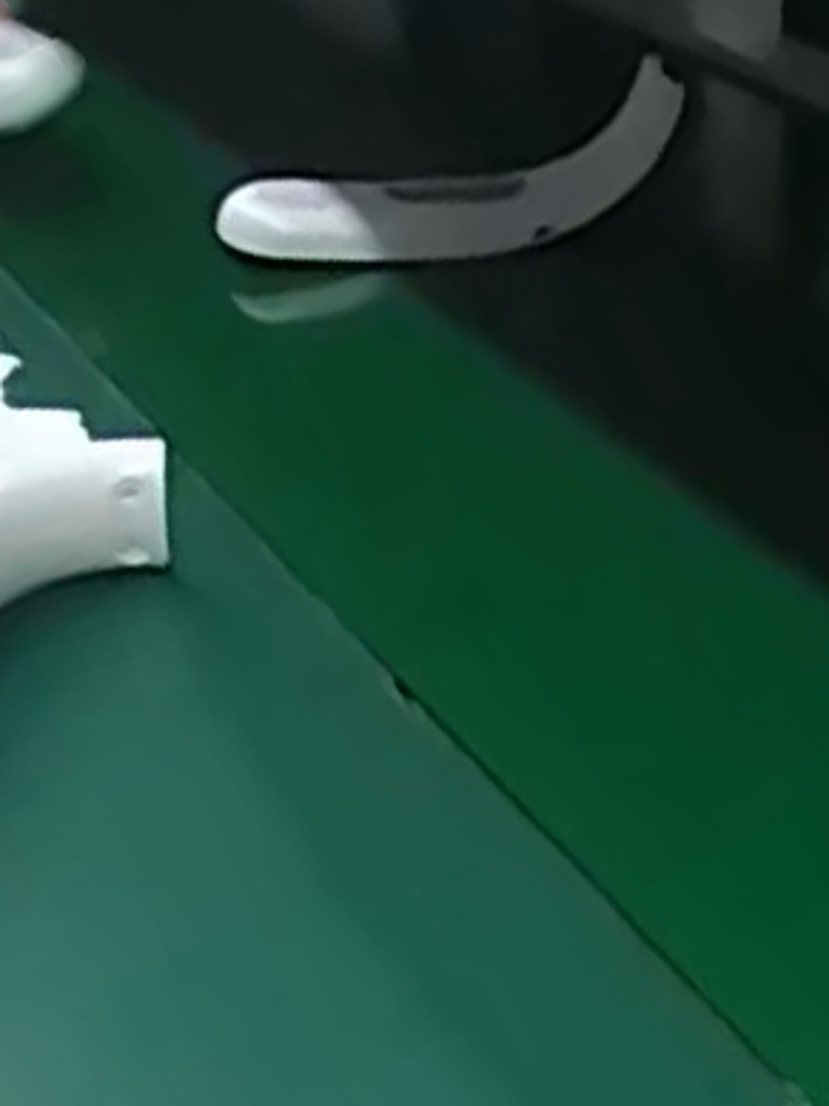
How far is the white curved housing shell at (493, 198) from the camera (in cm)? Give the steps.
Edge pixels: (218, 240), (686, 94)
True size ≈ 21.2 cm
Apparent size = √((686 − 218)² + (240 − 94)²) = 490 px
Focal length ≈ 1850 px
Depth = focal length × true size ÷ apparent size = 1850 × 21.2 ÷ 490 = 80.0 cm
